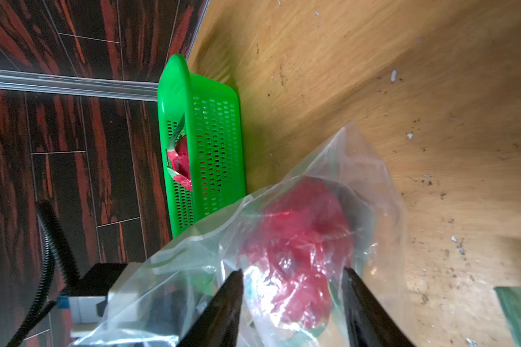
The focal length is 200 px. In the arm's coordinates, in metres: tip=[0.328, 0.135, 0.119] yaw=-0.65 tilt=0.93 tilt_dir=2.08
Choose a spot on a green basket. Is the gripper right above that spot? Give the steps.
Green basket: at (192, 96)
Where the gripper would land: (392, 222)
Offset right in the picture ≈ -0.239 m
Offset up in the picture ≈ 0.116 m
Picture right, in the arm's axes = (cos(yaw), sin(yaw)) = (cos(-0.65), sin(-0.65)) = (0.796, -0.605)
Picture up, in the arm's axes = (-sin(yaw), cos(yaw)) = (0.605, 0.796)
Move = offset right × picture right + offset up × picture up = -0.239 × (0.796, -0.605) + 0.116 × (0.605, 0.796) = (-0.120, 0.237) m
Goal = tip + move = (0.328, 0.135) + (-0.120, 0.237) = (0.208, 0.372) m
Distance to move = √((-0.120)² + 0.237²) = 0.266 m
Lined up (within 0.02 m)? 0.266 ≥ 0.02, so no
